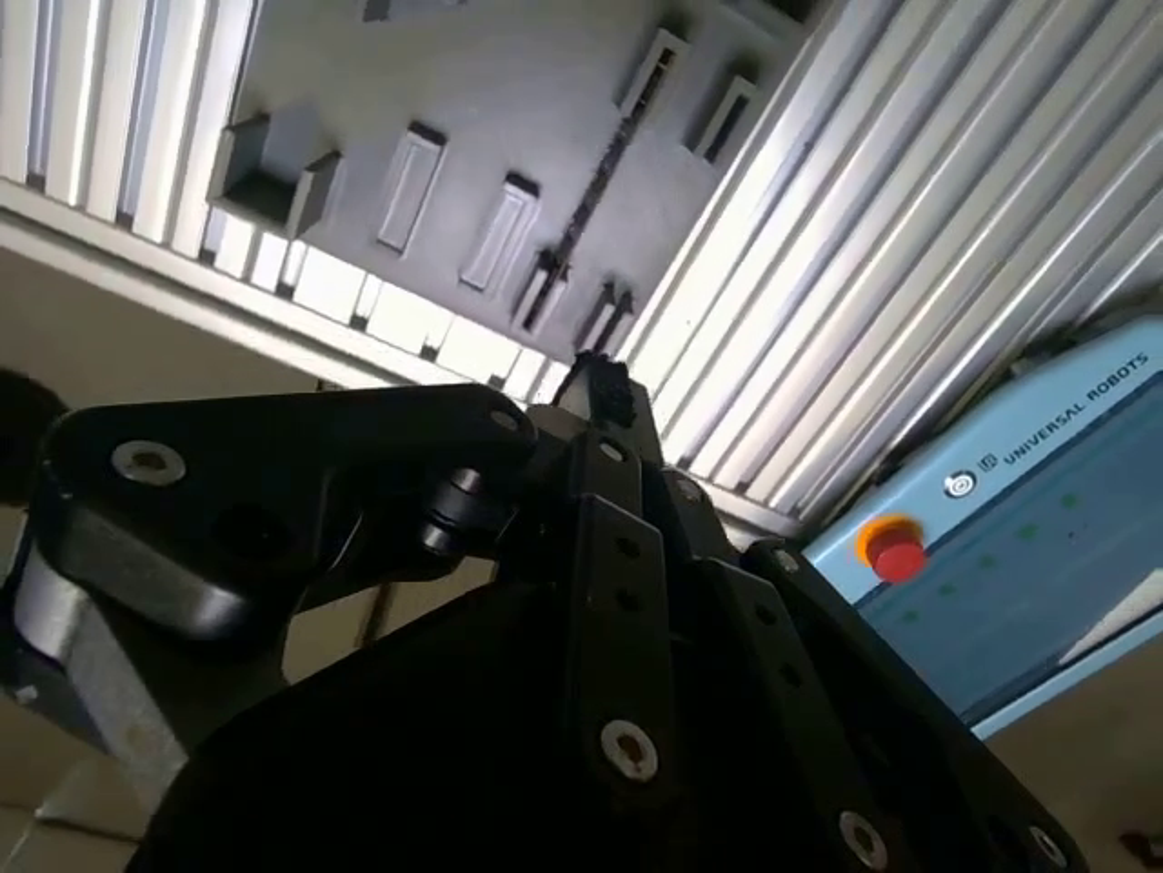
A grasp on the red button @ (894,553) requires a jaw opening of about 2.7 cm.
Looking through the camera, the red button @ (894,553) is about 38.0 cm away.
